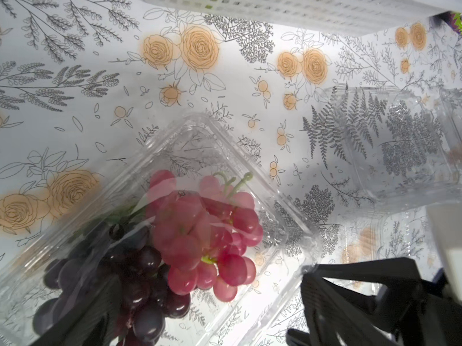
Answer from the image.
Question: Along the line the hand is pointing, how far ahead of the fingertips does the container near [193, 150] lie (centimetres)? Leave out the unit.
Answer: 12.0

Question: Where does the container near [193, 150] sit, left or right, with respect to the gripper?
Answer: left

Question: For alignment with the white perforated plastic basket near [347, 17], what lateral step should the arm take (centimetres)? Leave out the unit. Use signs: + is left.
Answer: -13.6

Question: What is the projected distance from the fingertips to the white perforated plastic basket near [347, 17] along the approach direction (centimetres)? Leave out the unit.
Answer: 17.3

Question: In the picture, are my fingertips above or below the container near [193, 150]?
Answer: below

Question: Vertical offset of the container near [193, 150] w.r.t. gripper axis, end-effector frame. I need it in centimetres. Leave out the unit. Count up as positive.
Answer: 1.8

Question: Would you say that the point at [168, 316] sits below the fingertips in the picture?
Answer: yes

